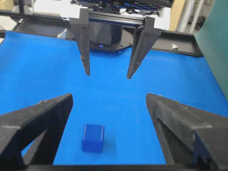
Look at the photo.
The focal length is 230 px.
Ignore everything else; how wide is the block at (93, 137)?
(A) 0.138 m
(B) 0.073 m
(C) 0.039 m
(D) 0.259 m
(C) 0.039 m
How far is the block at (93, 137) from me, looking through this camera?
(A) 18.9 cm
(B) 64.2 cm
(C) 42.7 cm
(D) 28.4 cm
(C) 42.7 cm
